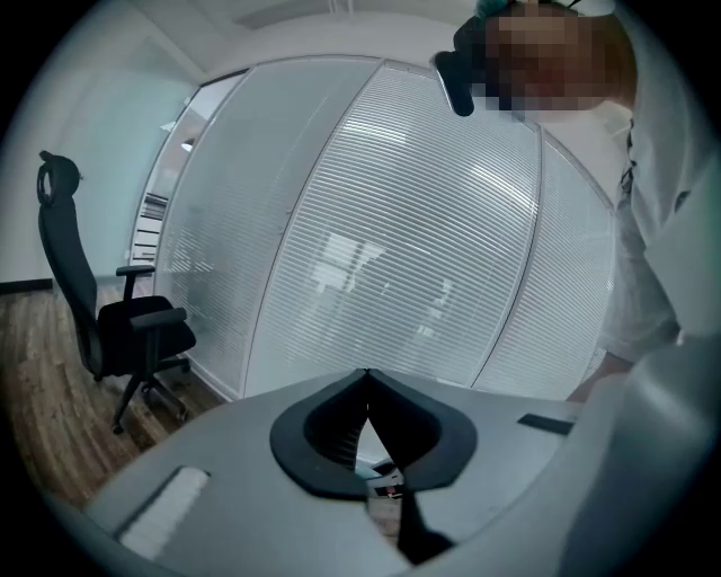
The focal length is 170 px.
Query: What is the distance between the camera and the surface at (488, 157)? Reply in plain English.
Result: Measured from the camera, the surface at (488, 157) is 24.2 in away.
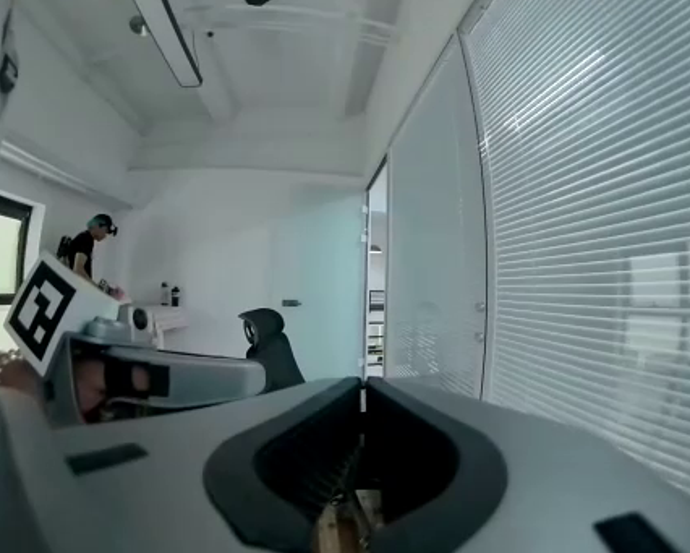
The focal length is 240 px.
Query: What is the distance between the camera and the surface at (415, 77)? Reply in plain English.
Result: Measured from the camera, the surface at (415, 77) is 47.4 in away.
